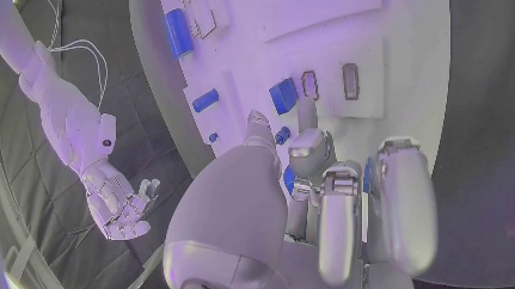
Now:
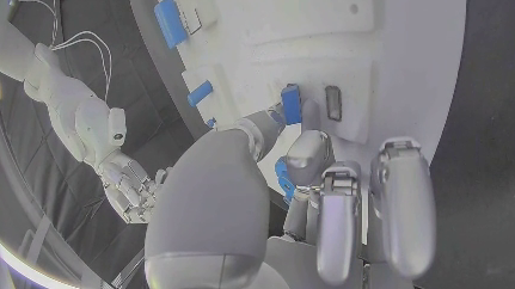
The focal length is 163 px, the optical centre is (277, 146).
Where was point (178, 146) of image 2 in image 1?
[170, 179]
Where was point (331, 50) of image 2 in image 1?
[345, 33]
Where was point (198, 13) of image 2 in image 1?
[214, 14]
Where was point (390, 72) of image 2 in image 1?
[397, 43]
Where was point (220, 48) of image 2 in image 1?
[230, 52]
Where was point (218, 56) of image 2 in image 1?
[227, 62]
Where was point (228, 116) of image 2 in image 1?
[234, 123]
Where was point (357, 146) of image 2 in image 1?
[373, 122]
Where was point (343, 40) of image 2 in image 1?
[355, 22]
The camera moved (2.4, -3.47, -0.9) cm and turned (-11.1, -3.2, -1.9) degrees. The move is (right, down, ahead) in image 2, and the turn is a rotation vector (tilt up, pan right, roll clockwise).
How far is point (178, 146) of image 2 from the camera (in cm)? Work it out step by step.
Match in image 1: (170, 179)
Lens distortion: too large to triangulate
Estimated depth ~ 106.9 cm
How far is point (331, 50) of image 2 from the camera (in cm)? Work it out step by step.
Match in image 1: (345, 33)
Lens distortion: too large to triangulate
Estimated depth ~ 9.7 cm
